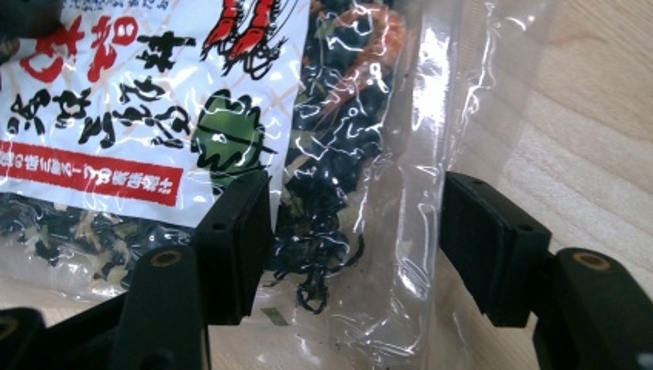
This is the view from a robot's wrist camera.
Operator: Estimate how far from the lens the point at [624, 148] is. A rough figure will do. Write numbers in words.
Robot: eleven centimetres
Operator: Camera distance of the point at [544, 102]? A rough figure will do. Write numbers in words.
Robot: eleven centimetres
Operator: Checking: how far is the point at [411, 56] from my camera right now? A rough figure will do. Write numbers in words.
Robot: ten centimetres
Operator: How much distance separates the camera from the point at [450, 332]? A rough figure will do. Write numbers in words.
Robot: eleven centimetres
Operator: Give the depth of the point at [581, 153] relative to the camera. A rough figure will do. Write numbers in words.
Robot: eleven centimetres
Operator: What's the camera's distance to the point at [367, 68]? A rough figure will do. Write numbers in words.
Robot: ten centimetres
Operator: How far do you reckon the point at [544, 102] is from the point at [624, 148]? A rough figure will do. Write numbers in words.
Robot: three centimetres
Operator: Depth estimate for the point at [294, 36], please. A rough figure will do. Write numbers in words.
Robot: eleven centimetres
